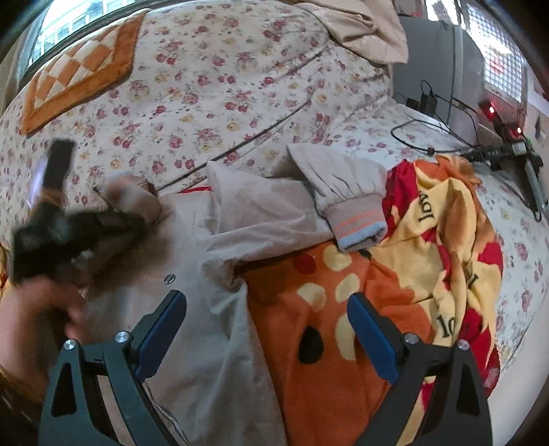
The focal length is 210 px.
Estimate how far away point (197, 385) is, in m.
0.119
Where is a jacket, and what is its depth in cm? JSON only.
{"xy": [213, 308], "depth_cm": 16.2}
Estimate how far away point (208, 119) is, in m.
0.366
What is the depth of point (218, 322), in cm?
15.7
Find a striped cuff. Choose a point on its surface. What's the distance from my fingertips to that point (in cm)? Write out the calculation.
Where the fingertips would meet: at (268, 292), depth ≈ 12.9 cm
Striped cuff: at (357, 223), depth ≈ 20.4 cm
Forward = object depth − fingertip depth = 20.4 − 12.9 = 7.5 cm
Right of the fingertips ≈ 9.3 cm
Down from the fingertips ≈ -4.8 cm
Total distance = √(forward² + right² + down²) = √(7.5² + 9.3² + (-4.8)²) = 12.9 cm
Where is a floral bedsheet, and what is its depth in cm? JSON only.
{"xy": [205, 102], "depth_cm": 36.9}
